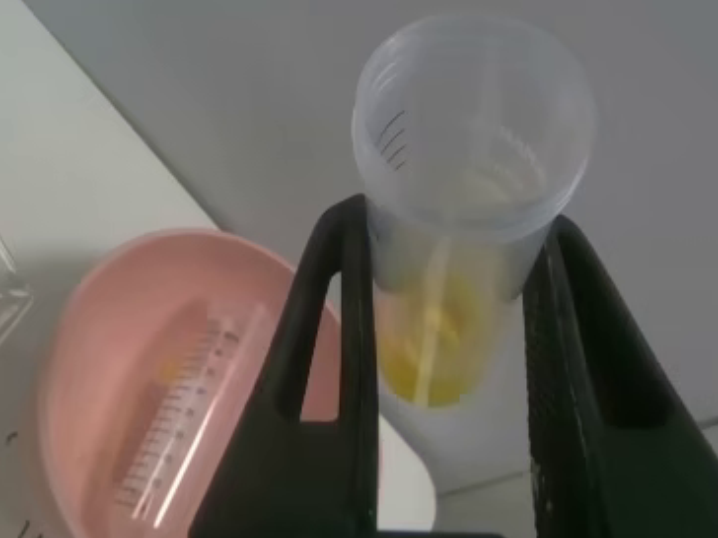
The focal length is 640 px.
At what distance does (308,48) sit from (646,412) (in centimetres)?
25.8

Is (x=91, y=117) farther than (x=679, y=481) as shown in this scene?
Yes

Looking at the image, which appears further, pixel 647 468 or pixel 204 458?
pixel 204 458

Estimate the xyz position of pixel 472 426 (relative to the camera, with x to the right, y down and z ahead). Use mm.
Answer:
(70, 97, 394)

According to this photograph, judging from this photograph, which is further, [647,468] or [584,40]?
[584,40]

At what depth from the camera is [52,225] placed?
0.995 feet

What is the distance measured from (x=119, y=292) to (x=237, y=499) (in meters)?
0.196

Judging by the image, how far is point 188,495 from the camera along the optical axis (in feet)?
0.824

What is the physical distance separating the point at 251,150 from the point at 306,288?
0.250m

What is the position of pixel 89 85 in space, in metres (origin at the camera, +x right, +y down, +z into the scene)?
(-0.145, -0.099, 0.350)

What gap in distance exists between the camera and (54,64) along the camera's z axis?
340mm

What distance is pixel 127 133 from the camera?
0.356 m

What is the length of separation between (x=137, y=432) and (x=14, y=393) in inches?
1.97

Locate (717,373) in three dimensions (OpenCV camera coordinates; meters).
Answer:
(0.181, 0.053, 0.315)

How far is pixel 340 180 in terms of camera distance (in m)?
0.332

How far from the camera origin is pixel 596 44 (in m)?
0.254

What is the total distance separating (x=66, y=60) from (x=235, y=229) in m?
0.126

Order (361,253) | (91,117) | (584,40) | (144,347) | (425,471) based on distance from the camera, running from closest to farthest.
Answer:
(361,253)
(584,40)
(144,347)
(91,117)
(425,471)

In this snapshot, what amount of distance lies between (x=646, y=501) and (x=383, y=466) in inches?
13.46

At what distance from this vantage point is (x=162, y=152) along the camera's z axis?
0.361 meters

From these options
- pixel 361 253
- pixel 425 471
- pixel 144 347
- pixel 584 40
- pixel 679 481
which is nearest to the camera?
pixel 679 481

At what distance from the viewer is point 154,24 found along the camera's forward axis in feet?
1.050

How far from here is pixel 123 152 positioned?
34.9 cm
